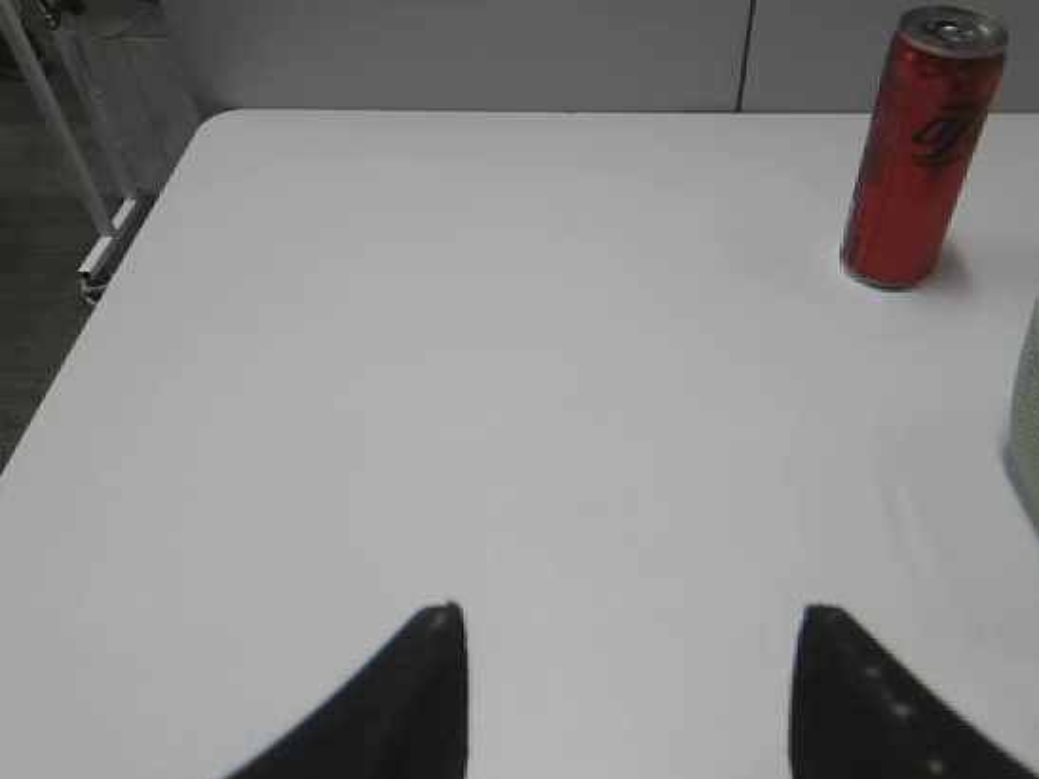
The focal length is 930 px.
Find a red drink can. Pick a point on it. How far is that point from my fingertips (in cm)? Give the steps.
Where the fingertips would meet: pixel (625, 671), depth ≈ 12.0 cm
Red drink can: pixel (922, 151), depth ≈ 51.0 cm
Forward = object depth − fingertip depth = 51.0 − 12.0 = 39.0 cm
Right of the fingertips ≈ 16.8 cm
Down from the fingertips ≈ -18.0 cm
Distance = √(forward² + right² + down²) = √(39.0² + 16.8² + (-18.0)²) = 46.1 cm
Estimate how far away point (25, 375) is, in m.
1.53
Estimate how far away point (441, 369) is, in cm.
53.1
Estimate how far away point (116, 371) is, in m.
0.54
